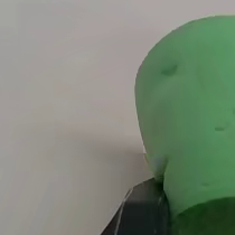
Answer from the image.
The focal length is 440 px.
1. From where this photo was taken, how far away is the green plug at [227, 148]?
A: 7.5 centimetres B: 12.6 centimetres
A
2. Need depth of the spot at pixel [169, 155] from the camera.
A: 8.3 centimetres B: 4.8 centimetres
A
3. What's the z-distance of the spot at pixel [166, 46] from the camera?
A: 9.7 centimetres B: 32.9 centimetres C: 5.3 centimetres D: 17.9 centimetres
A
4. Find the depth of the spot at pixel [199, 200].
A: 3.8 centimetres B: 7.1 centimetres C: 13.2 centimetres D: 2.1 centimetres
B
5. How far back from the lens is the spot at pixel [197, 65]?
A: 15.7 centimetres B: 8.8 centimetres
B
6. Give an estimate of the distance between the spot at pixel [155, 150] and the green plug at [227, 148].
1.8 centimetres
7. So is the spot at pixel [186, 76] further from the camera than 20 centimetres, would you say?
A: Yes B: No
B
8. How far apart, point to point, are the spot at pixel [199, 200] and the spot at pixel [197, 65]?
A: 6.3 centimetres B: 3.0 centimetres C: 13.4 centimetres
B
